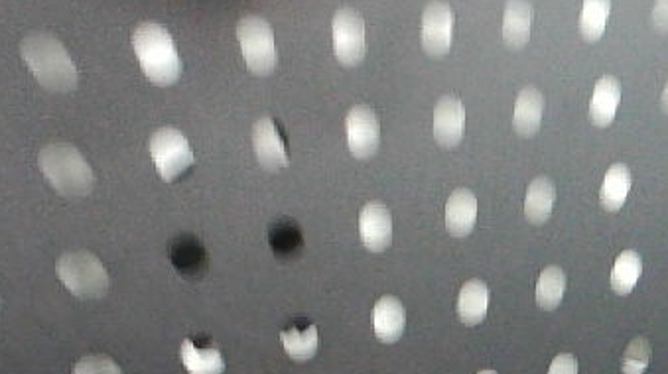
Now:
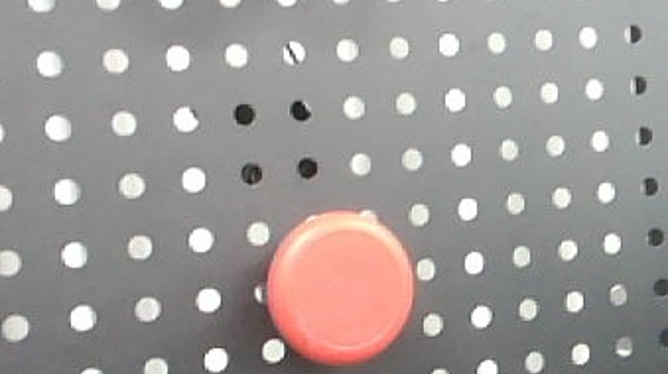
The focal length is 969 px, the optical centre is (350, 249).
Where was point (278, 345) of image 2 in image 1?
out of view
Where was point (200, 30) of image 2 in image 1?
[105, 117]
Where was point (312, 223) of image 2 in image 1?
out of view
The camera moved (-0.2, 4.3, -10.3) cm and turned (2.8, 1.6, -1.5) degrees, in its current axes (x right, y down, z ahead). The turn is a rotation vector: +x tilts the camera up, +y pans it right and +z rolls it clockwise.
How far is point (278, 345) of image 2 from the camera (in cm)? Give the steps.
In image 1: out of view, so can't triangulate
Depth ≈ 26.0 cm
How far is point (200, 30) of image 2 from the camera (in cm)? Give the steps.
In image 1: (105, 117)
Lens distortion: small
Without the rotation = (105, 117) rotated by (-2.8, -1.6, 1.5) degrees = (80, 157)
Parallax in y = 157 - 30 = 127 px
Pixels from centre = 157 - 249 = -92 px
Depth = (focal length * move down - pixels from centre * move ahead) / parallax = (969 * 4.3 - (-92) * (-10.3)) / 127 = (4166.7 - 947.6) / 127 = 3219.1 / 127 = 25.3 cm
